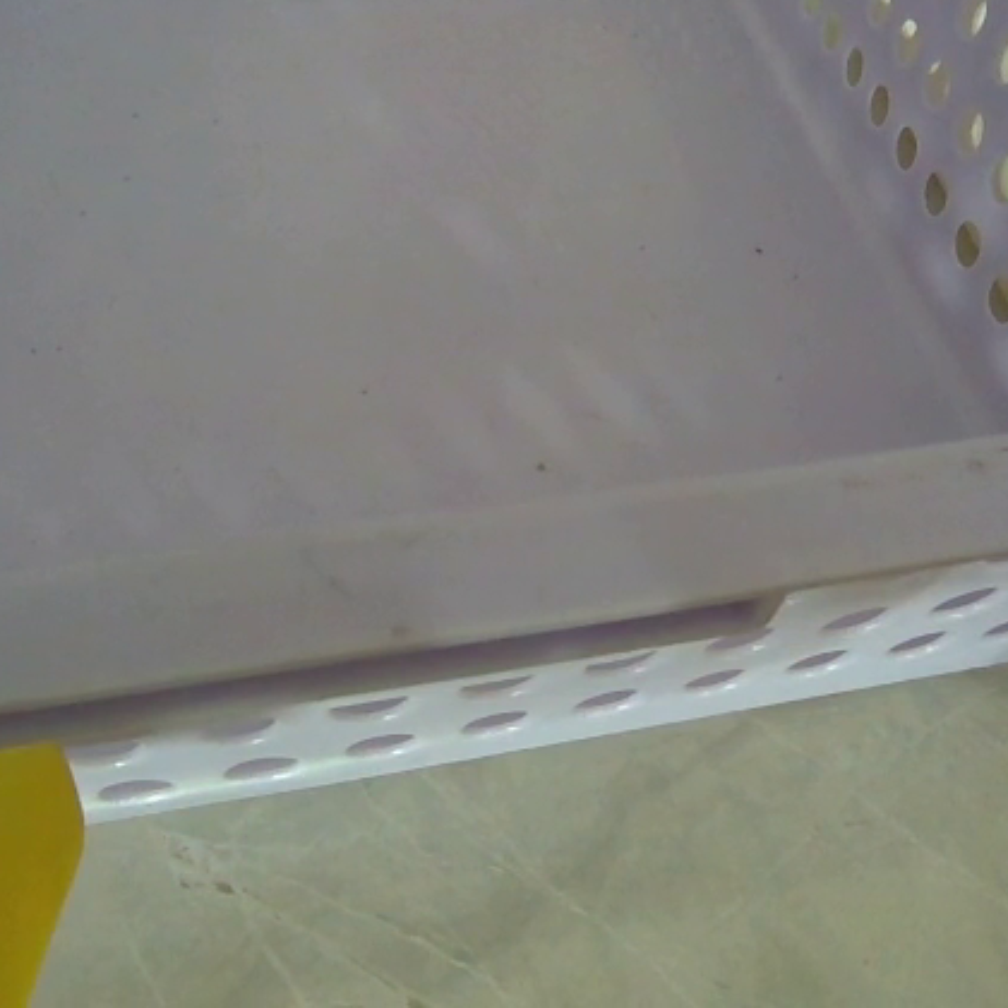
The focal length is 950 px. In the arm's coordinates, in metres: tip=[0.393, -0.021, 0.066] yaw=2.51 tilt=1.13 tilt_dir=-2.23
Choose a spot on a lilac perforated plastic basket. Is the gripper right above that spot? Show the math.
Lilac perforated plastic basket: pixel (510, 553)
Going straight down, the gripper lands at: (525, 903)
Error right in the image: about -0.005 m
Error up in the image: about 0.011 m
Image right, in the arm's axes = (cos(yaw), sin(yaw)) = (cos(2.51), sin(2.51)) = (-0.807, 0.590)
Image up, in the arm's axes = (-sin(yaw), cos(yaw)) = (-0.590, -0.807)
Move = error right * image right + error up * image up = -0.005 * (-0.807, 0.590) + 0.011 * (-0.590, -0.807) = (-0.002, -0.012) m
Target = tip + move = (0.393, -0.021) + (-0.002, -0.012) = (0.391, -0.033) m
Distance to move = sqrt((-0.002)^2 + (-0.012)^2) = 0.012 m
Lined up (within 0.02 m)? 0.012 < 0.02, so yes
